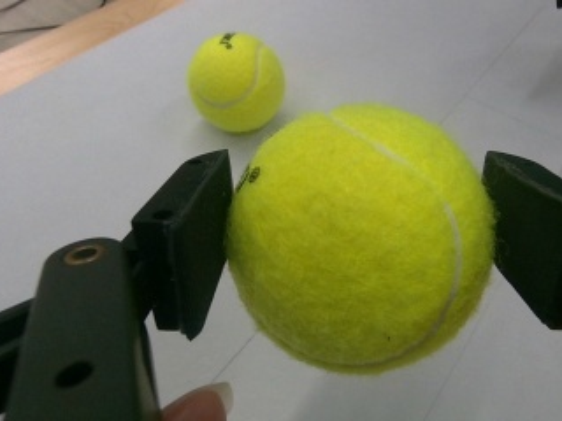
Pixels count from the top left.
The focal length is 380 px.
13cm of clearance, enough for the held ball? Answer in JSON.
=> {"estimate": true}
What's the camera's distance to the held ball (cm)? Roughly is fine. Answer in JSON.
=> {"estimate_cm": 8}
